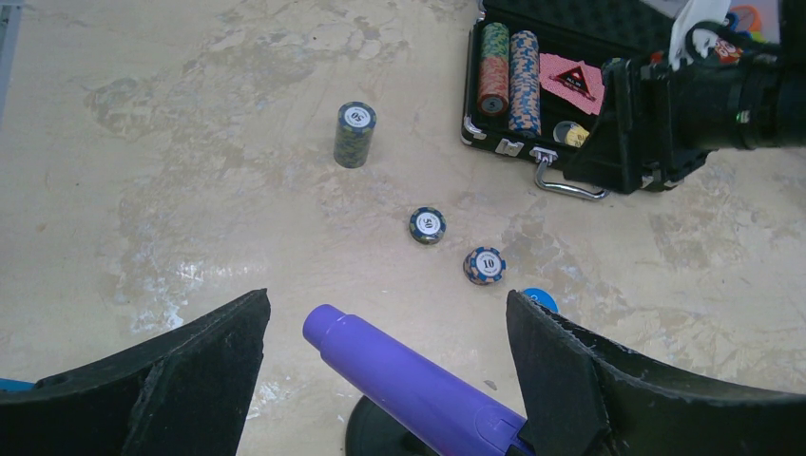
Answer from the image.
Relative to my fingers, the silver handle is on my right.
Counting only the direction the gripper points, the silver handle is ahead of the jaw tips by 12 inches.
